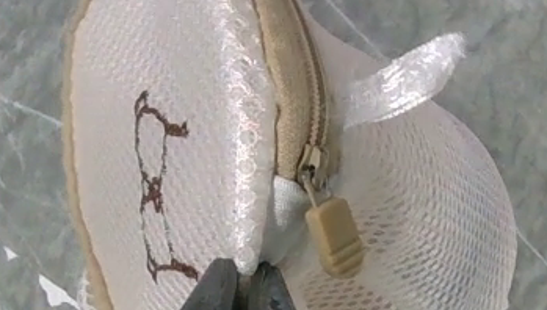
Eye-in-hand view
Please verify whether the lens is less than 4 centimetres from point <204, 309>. No
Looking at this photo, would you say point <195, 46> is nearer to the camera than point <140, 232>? Yes
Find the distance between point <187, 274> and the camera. About 16.7 centimetres from the camera.
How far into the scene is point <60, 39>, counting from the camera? Around 40.7 centimetres.
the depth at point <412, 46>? Approximately 34.6 centimetres.
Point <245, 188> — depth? 13.7 centimetres from the camera.
